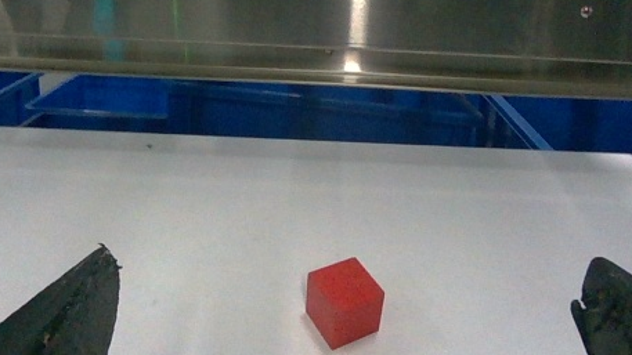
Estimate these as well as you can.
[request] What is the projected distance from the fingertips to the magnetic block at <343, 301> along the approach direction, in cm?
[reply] 15.9 centimeters more.
